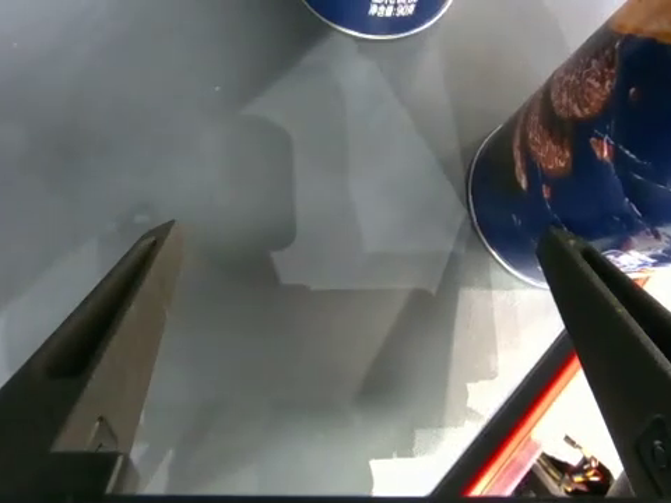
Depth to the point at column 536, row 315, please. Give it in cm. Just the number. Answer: 15.7
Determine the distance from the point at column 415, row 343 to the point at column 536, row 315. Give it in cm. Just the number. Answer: 4.3
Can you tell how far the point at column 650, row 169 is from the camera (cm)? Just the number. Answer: 8.8
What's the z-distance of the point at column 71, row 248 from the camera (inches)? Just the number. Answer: 5.8
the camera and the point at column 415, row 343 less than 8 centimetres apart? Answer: no
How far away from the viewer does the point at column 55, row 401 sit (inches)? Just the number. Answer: 2.8
